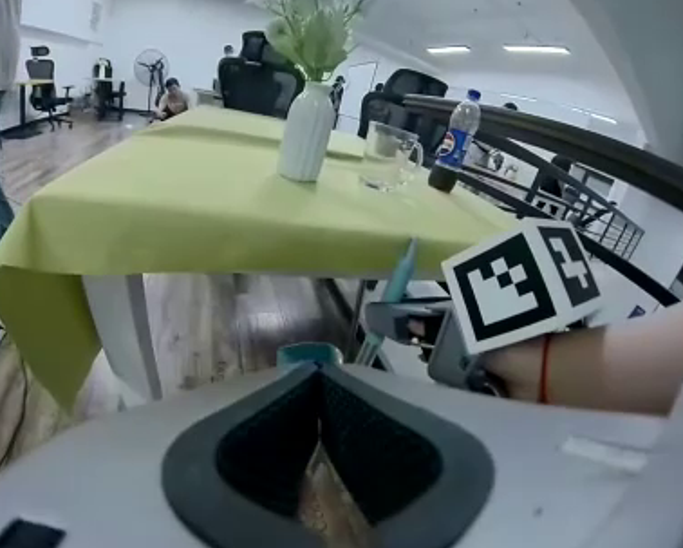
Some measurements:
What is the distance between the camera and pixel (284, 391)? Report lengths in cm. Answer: 8.9
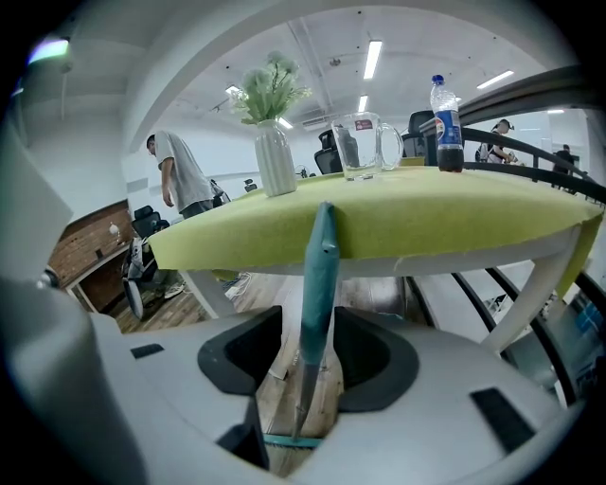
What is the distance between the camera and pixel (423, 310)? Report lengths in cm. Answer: 61.5
